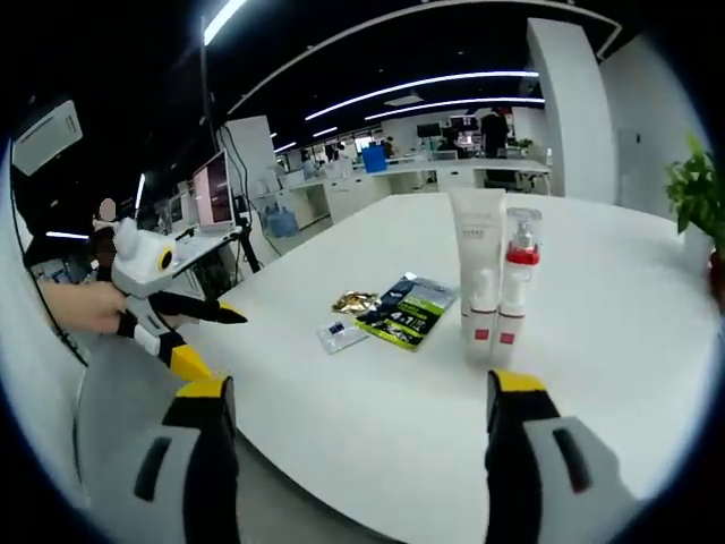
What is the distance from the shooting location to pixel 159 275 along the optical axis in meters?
0.191

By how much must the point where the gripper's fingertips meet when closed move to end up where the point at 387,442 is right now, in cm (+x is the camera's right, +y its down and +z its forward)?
(1.5, 11.1, 5.7)

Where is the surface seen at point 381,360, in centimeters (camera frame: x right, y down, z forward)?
(2.6, 11.5, 28.5)

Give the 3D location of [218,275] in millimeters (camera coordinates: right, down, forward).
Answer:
(-1290, 48, 1880)

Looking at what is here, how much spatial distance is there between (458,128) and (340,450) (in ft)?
17.267

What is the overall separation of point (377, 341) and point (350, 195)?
2.793m

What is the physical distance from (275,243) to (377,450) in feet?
11.773

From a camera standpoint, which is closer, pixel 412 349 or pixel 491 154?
pixel 412 349

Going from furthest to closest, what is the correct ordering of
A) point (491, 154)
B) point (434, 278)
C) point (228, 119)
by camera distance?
point (228, 119)
point (491, 154)
point (434, 278)

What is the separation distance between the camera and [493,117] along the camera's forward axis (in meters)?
2.894

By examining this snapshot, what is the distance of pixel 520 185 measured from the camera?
8.511 feet

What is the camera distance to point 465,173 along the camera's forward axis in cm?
205.2

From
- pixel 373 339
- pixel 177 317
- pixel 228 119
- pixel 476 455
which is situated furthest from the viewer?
pixel 228 119

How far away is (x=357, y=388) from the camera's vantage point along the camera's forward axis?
254mm

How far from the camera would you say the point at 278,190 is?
3597mm

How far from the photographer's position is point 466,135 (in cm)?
389.3

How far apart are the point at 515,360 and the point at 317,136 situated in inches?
243.94

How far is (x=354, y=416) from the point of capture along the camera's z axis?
22.0cm

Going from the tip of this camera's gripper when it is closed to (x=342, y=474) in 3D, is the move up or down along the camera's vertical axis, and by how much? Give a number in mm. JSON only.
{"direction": "down", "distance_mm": 133}

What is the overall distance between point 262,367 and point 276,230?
3.585 meters

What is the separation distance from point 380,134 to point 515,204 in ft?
17.704

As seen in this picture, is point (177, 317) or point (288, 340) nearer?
point (177, 317)

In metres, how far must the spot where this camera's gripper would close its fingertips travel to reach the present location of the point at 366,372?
0.162

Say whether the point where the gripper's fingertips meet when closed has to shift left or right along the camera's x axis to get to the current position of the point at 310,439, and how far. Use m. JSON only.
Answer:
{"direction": "left", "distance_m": 0.063}

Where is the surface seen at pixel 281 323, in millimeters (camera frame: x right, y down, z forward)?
(-142, 95, 403)

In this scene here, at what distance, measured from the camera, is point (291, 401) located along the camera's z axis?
0.249 meters

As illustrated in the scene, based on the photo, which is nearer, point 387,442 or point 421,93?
point 387,442
